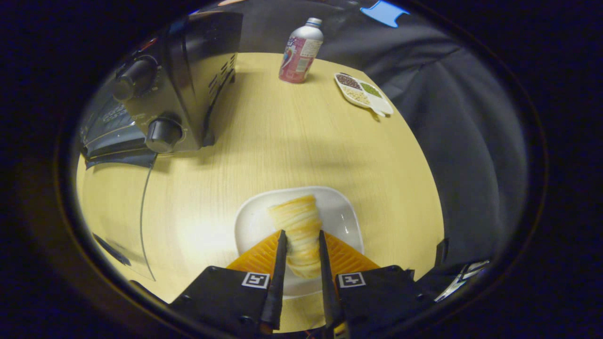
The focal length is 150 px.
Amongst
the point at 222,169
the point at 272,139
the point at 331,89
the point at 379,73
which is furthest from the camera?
the point at 379,73

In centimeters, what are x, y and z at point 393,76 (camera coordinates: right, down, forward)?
(41.9, -53.6, 48.9)

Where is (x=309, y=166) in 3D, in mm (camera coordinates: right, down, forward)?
(6, -13, 201)

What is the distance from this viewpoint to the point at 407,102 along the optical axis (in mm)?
560

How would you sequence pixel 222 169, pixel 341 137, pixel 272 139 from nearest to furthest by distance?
pixel 222 169, pixel 272 139, pixel 341 137

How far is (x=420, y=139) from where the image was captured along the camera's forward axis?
1.801ft

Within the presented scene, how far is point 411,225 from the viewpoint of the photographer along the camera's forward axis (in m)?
0.218

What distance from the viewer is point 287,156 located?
198mm

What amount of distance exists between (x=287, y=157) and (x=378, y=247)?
0.653 feet

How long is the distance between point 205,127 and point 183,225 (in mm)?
133

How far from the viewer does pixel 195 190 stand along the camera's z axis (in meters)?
0.147

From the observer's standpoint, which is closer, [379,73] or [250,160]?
[250,160]

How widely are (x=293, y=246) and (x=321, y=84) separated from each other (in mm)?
364

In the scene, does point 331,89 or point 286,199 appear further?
point 331,89

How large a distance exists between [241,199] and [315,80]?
13.37 inches

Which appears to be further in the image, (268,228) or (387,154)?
(387,154)

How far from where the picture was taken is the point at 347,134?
0.807ft

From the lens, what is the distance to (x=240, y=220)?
0.147 metres

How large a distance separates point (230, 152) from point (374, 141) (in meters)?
0.240

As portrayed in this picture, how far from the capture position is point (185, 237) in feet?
0.405

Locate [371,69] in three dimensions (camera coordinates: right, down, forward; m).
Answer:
(0.288, -0.523, 0.464)

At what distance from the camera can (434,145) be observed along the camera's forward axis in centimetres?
48.4

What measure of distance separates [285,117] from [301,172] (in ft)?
0.351
